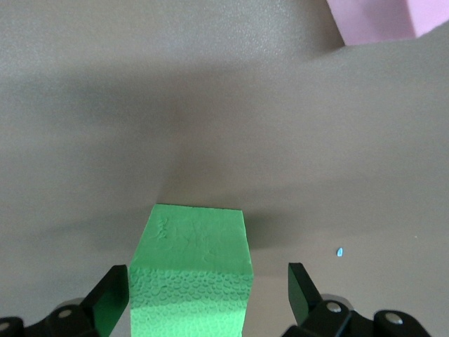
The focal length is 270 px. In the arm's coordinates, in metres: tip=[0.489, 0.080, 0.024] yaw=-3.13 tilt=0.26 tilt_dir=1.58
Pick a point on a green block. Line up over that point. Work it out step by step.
Green block: at (191, 269)
Spot straight below the gripper: (208, 268)
Gap right in the picture ≈ -0.006 m
Gap up in the picture ≈ 0.025 m
Picture right, in the arm's axes = (cos(yaw), sin(yaw)) = (cos(-3.13), sin(-3.13)) = (-1.000, -0.012)
Picture up, in the arm's axes = (-sin(yaw), cos(yaw)) = (0.012, -1.000)
Move = gap right · picture right + gap up · picture up = -0.006 · (-1.000, -0.012) + 0.025 · (0.012, -1.000) = (0.006, -0.025) m
New position = tip + move = (0.489, 0.080) + (0.006, -0.025) = (0.495, 0.055) m
Distance to move = √(0.006² + (-0.025)²) = 0.026 m
Already lined up (within 0.02 m)? 0.026 ≥ 0.02, so no
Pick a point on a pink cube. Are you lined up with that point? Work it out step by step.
Pink cube: at (365, 21)
Spot straight below the gripper: (208, 268)
Gap right in the picture ≈ 0.076 m
Gap up in the picture ≈ 0.133 m
Picture right, in the arm's axes = (cos(yaw), sin(yaw)) = (cos(-3.13), sin(-3.13)) = (-1.000, -0.012)
Picture up, in the arm's axes = (-sin(yaw), cos(yaw)) = (0.012, -1.000)
Move = gap right · picture right + gap up · picture up = 0.076 · (-1.000, -0.012) + 0.133 · (0.012, -1.000) = (-0.074, -0.134) m
New position = tip + move = (0.489, 0.080) + (-0.074, -0.134) = (0.415, -0.054) m
Distance to move = √((-0.074)² + (-0.134)²) = 0.153 m
Lined up (within 0.02 m)? 0.153 ≥ 0.02, so no
